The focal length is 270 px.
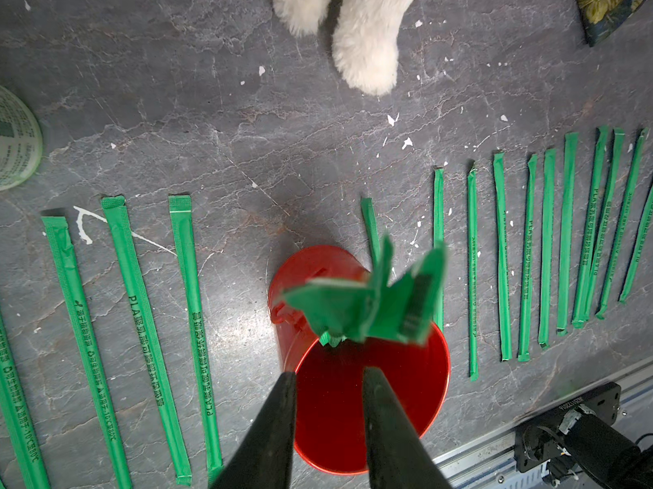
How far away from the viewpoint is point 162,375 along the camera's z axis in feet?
0.731

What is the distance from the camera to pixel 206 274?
0.713 ft

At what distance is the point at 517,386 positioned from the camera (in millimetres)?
361

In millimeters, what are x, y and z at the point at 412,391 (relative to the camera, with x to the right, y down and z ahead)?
(54, 87, 177)

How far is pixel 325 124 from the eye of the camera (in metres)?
0.216

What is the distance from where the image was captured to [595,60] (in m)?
0.283

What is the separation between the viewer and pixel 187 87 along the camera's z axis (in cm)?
18.5

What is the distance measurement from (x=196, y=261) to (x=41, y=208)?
97 millimetres

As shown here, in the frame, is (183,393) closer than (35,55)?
No

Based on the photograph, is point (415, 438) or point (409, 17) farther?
point (409, 17)

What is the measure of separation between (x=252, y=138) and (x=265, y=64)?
0.050 metres

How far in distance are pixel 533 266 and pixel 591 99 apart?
0.183 meters

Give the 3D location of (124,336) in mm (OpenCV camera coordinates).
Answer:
(-152, 65, 211)

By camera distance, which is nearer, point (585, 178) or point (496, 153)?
point (496, 153)

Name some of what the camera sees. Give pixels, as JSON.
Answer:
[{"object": "straws", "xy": [367, 305]}, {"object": "red can", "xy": [356, 406]}]

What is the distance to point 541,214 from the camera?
0.308 m

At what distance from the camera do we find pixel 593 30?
260 mm

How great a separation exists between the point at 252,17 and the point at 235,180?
106mm
